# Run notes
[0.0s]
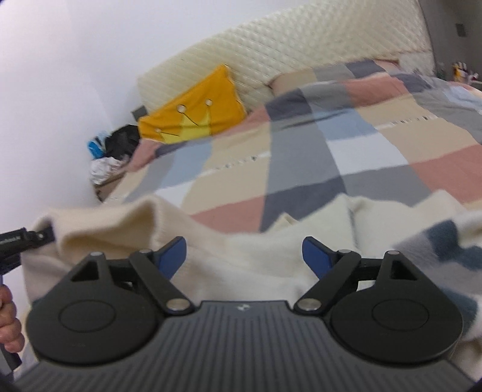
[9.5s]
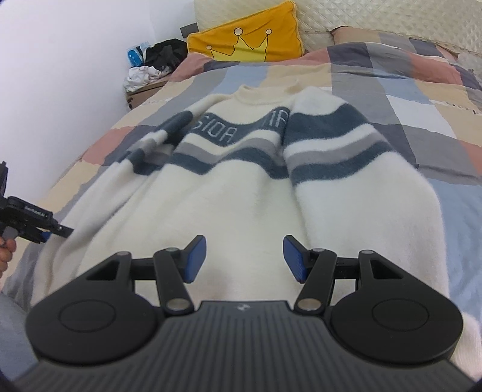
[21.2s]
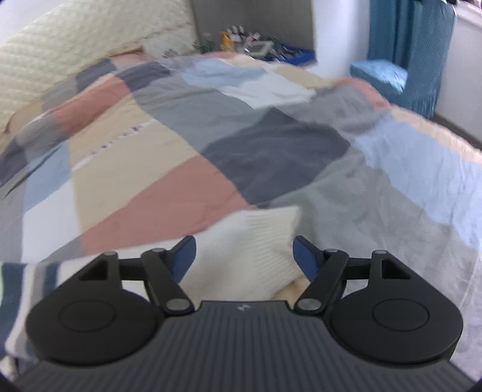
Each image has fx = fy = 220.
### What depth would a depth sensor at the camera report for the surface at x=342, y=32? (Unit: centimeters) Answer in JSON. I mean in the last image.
{"estimate_cm": 91.8}

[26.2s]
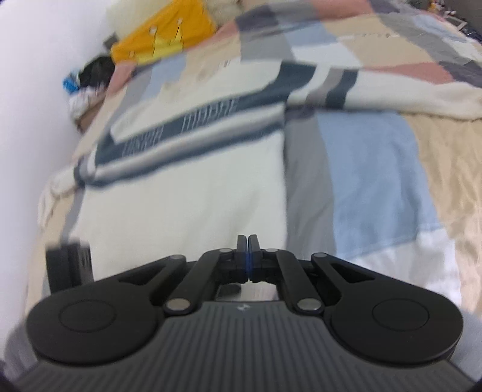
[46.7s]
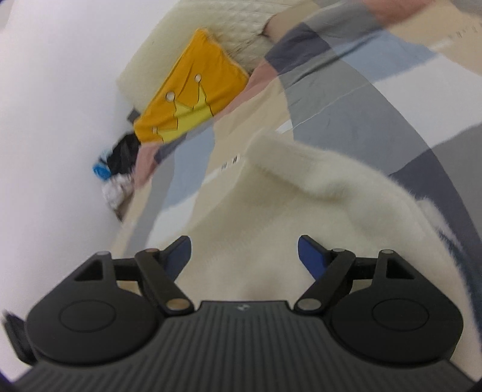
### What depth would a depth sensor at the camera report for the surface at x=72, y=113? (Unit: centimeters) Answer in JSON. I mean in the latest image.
{"estimate_cm": 117.4}

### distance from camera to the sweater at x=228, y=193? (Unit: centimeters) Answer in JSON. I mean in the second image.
{"estimate_cm": 29.0}

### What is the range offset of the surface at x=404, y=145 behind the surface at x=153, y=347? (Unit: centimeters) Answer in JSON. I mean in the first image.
{"estimate_cm": 40.3}

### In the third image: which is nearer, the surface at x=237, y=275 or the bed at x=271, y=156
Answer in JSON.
{"estimate": "surface at x=237, y=275"}

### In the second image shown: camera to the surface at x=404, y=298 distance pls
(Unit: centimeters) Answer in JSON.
{"estimate_cm": 4.9}

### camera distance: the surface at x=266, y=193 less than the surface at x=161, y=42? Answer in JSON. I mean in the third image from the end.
{"estimate": true}

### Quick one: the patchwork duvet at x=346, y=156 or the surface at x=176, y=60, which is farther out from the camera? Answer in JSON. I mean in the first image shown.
{"estimate": "surface at x=176, y=60"}

